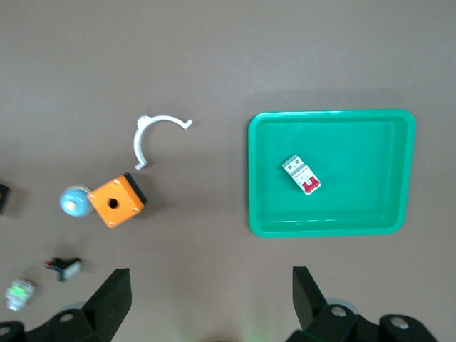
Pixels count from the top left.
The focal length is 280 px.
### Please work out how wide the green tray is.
About 33.3 centimeters.

